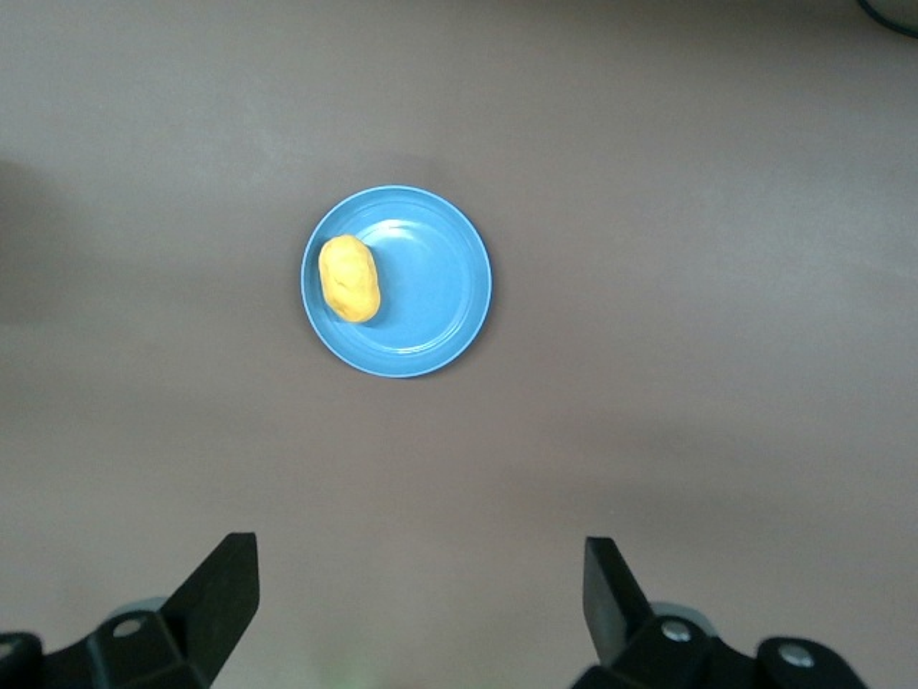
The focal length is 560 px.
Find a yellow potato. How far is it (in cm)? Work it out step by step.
Location: (349, 279)
Edges: (341, 235), (356, 322)
Apparent size = √((356 − 341)² + (322 − 235)²) = 88 px
Real size ≈ 8.9 cm
Distance = focal length × real size / apparent size = 560 × 8.9 / 88 = 56.6 cm
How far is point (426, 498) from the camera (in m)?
0.640
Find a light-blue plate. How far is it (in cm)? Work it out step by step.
Location: (425, 244)
Edges: (396, 185), (396, 376)
Apparent size = 376 − 185 = 191 px
Real size ≈ 20.1 cm
Distance = focal length × real size / apparent size = 560 × 20.1 / 191 = 58.9 cm
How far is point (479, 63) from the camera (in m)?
0.567
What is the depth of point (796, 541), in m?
0.639
